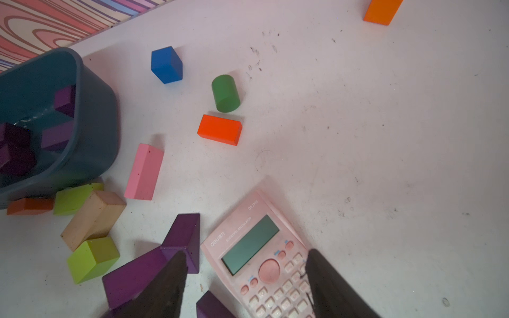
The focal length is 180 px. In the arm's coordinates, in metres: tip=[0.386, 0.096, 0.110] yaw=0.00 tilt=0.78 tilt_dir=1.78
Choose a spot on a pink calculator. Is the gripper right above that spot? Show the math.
Pink calculator: at (255, 247)
Spot straight below the gripper: (263, 241)
Offset right in the picture ≈ -0.008 m
Offset up in the picture ≈ -0.005 m
Picture right, in the arm's axes = (cos(yaw), sin(yaw)) = (cos(0.00), sin(0.00)) = (1.000, 0.000)
Picture up, in the arm's axes = (-sin(yaw), cos(yaw)) = (0.000, 1.000)
Move = offset right · picture right + offset up · picture up = -0.008 · (1.000, 0.000) + (-0.005) · (0.000, 1.000) = (-0.008, -0.005) m
Target = tip + move = (0.386, 0.096) + (-0.008, -0.005) = (0.378, 0.091) m
Distance to move = √((-0.008)² + (-0.005)²) = 0.009 m
Lined up (within 0.02 m)? 0.009 < 0.02, so yes
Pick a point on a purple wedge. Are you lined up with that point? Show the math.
Purple wedge: at (138, 272)
Spot straight below the gripper: (263, 241)
Offset right in the picture ≈ -0.131 m
Offset up in the picture ≈ -0.031 m
Picture right, in the arm's axes = (cos(yaw), sin(yaw)) = (cos(0.00), sin(0.00)) = (1.000, 0.000)
Picture up, in the arm's axes = (-sin(yaw), cos(yaw)) = (0.000, 1.000)
Move = offset right · picture right + offset up · picture up = -0.131 · (1.000, 0.000) + (-0.031) · (0.000, 1.000) = (-0.131, -0.031) m
Target = tip + move = (0.386, 0.096) + (-0.131, -0.031) = (0.255, 0.065) m
Distance to move = √((-0.131)² + (-0.031)²) = 0.135 m
Lined up (within 0.02 m)? 0.135 ≥ 0.02, so no
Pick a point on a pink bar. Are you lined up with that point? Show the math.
Pink bar: at (144, 172)
Spot straight below the gripper: (263, 241)
Offset right in the picture ≈ -0.139 m
Offset up in the picture ≈ 0.067 m
Picture right, in the arm's axes = (cos(yaw), sin(yaw)) = (cos(0.00), sin(0.00)) = (1.000, 0.000)
Picture up, in the arm's axes = (-sin(yaw), cos(yaw)) = (0.000, 1.000)
Move = offset right · picture right + offset up · picture up = -0.139 · (1.000, 0.000) + 0.067 · (0.000, 1.000) = (-0.139, 0.067) m
Target = tip + move = (0.386, 0.096) + (-0.139, 0.067) = (0.247, 0.163) m
Distance to move = √((-0.139)² + 0.067²) = 0.154 m
Lined up (within 0.02 m)? 0.154 ≥ 0.02, so no
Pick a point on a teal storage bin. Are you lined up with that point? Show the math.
Teal storage bin: at (93, 131)
Spot straight below the gripper: (263, 241)
Offset right in the picture ≈ -0.198 m
Offset up in the picture ≈ 0.110 m
Picture right, in the arm's axes = (cos(yaw), sin(yaw)) = (cos(0.00), sin(0.00)) = (1.000, 0.000)
Picture up, in the arm's axes = (-sin(yaw), cos(yaw)) = (0.000, 1.000)
Move = offset right · picture right + offset up · picture up = -0.198 · (1.000, 0.000) + 0.110 · (0.000, 1.000) = (-0.198, 0.110) m
Target = tip + move = (0.386, 0.096) + (-0.198, 0.110) = (0.188, 0.206) m
Distance to move = √((-0.198)² + 0.110²) = 0.227 m
Lined up (within 0.02 m)? 0.227 ≥ 0.02, so no
